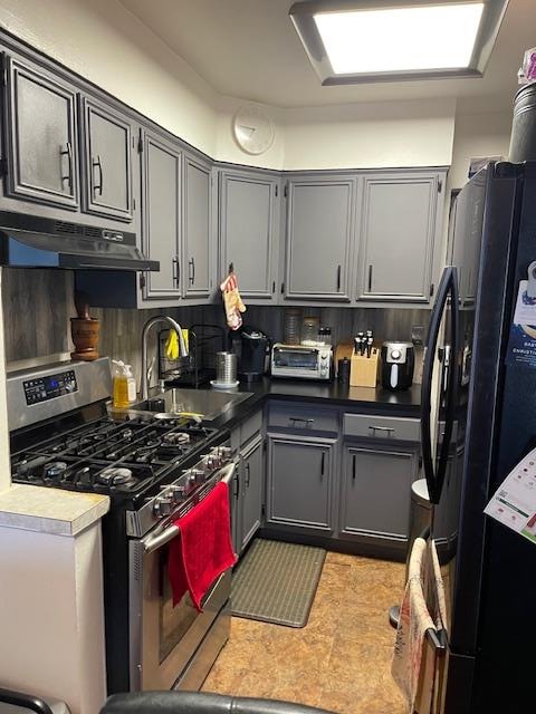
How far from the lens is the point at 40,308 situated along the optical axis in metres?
1.97

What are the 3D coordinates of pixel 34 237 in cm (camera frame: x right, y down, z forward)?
(-68, -35, 147)

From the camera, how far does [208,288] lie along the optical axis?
9.39 ft

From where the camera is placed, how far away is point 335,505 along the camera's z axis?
9.38 feet

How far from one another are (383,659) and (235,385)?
1.54 meters

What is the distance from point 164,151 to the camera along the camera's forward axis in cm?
230

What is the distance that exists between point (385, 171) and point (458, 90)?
0.53 m

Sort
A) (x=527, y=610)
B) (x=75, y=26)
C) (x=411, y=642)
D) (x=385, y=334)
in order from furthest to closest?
(x=385, y=334) → (x=75, y=26) → (x=411, y=642) → (x=527, y=610)

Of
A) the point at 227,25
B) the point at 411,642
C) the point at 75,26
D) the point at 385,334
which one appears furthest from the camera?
the point at 385,334

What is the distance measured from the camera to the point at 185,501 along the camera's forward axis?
5.39 feet

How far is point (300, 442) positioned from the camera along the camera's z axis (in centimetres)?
285

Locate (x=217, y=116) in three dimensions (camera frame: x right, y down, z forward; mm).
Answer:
(-287, -1359, 2854)

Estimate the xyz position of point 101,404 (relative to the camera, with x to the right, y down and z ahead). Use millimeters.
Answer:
(-719, 204, 2176)

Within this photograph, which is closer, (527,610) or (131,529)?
(527,610)

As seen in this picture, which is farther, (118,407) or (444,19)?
(118,407)

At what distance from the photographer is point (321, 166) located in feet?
9.87

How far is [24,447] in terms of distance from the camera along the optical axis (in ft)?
5.70

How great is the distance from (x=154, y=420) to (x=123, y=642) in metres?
0.91

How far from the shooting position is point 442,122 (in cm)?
282

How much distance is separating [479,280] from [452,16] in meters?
1.24

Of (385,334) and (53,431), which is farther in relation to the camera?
(385,334)

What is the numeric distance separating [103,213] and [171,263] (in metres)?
0.58

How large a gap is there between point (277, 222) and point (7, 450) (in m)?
2.14
